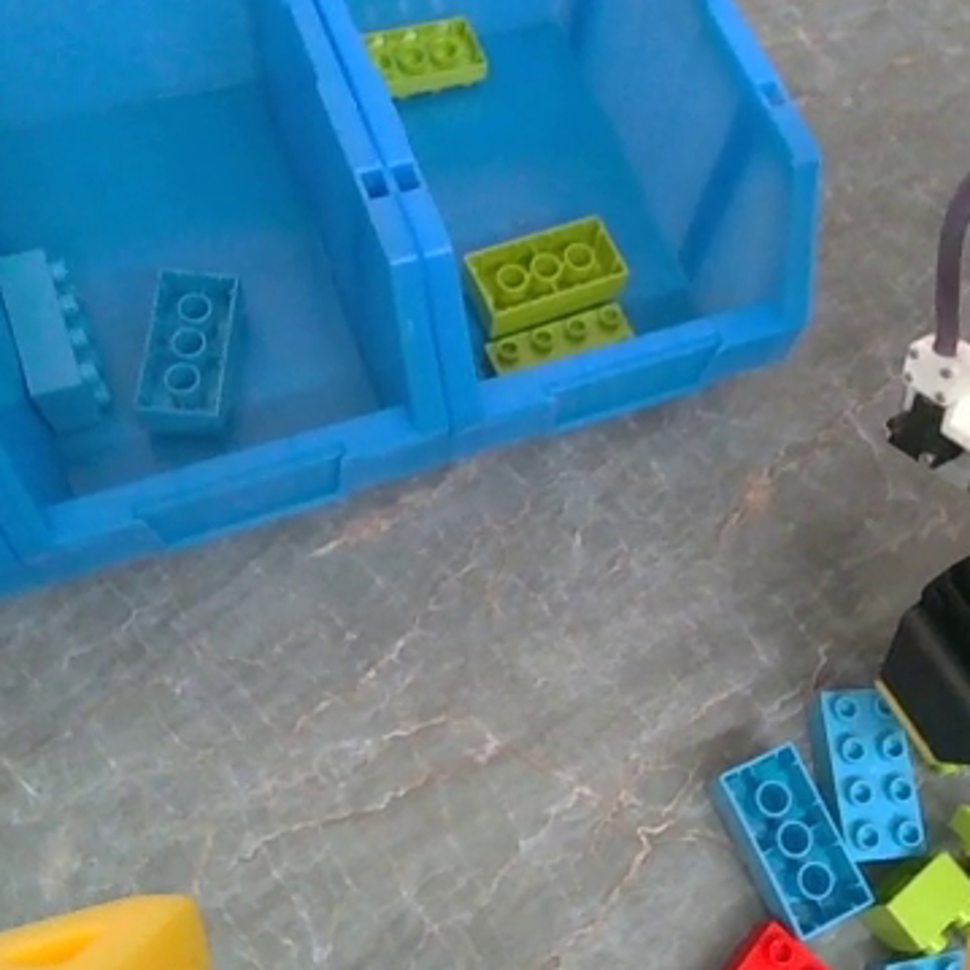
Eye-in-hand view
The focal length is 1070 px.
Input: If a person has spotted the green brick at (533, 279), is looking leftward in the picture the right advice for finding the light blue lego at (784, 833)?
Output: no
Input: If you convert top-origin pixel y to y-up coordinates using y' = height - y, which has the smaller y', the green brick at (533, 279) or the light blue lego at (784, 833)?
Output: the light blue lego
